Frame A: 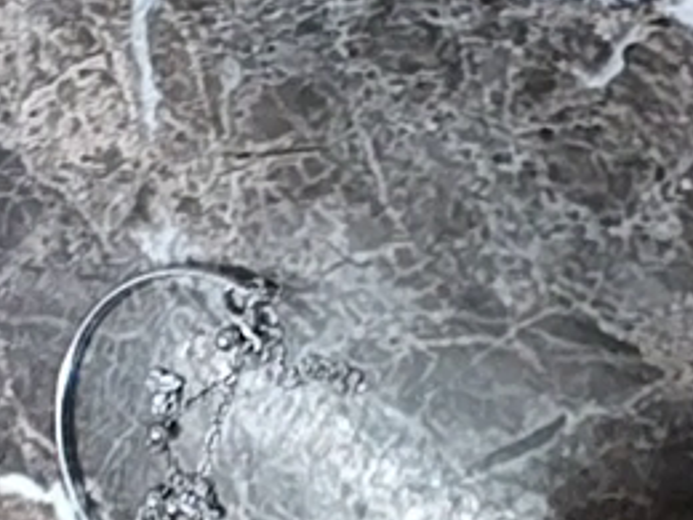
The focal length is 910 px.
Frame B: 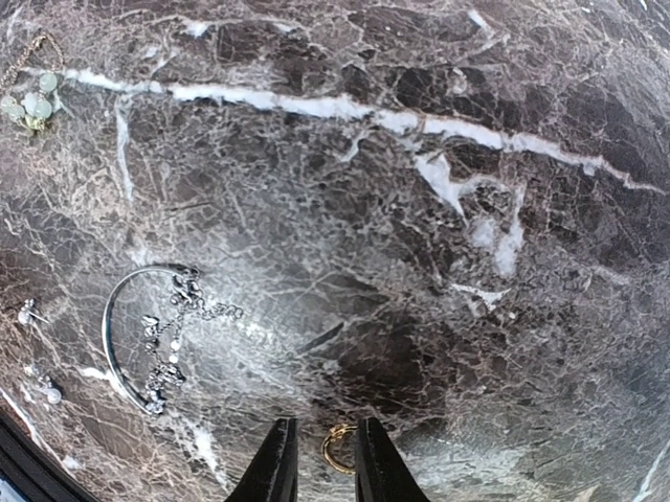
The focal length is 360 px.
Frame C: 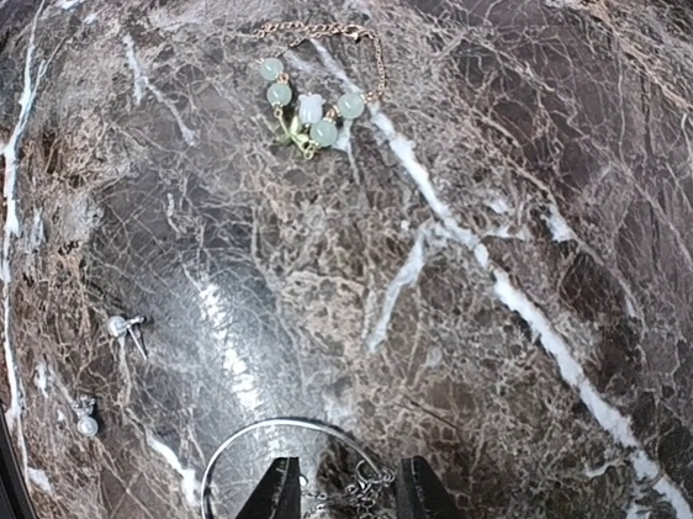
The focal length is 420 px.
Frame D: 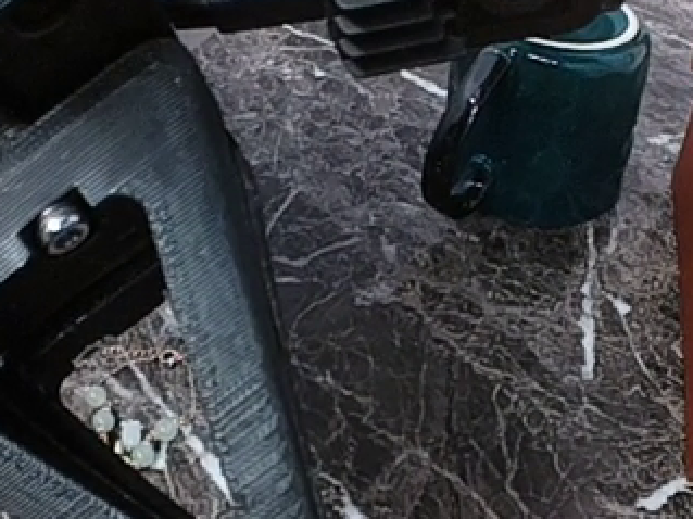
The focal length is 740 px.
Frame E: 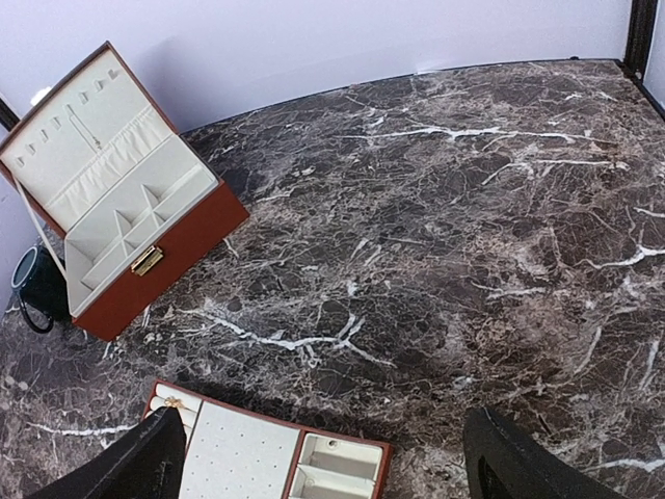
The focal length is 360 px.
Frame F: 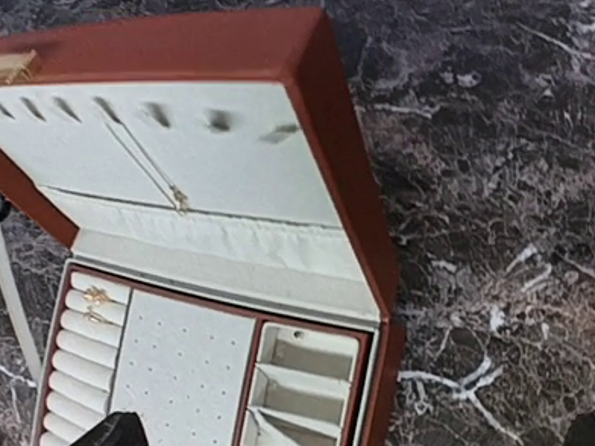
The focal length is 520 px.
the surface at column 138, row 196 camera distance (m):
0.268
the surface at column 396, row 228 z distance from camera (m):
0.331
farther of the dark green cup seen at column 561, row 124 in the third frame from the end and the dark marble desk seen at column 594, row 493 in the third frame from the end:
dark green cup
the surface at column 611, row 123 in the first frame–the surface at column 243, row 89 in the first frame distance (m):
0.059
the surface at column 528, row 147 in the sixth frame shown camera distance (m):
0.313
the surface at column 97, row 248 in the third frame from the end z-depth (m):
0.096
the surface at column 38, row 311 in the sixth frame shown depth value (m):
0.423
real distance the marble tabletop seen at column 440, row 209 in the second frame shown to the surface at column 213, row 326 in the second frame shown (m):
0.078
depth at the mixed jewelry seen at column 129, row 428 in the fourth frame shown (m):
0.250
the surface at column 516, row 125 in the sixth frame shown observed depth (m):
0.319
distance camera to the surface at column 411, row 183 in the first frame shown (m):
0.134
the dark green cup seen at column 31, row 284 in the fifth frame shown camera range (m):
0.370
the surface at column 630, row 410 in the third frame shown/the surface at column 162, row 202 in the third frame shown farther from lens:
surface at column 162, row 202 in the third frame shown
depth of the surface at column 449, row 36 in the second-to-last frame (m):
0.421
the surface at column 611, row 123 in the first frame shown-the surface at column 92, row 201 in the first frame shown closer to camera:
surface at column 611, row 123 in the first frame shown
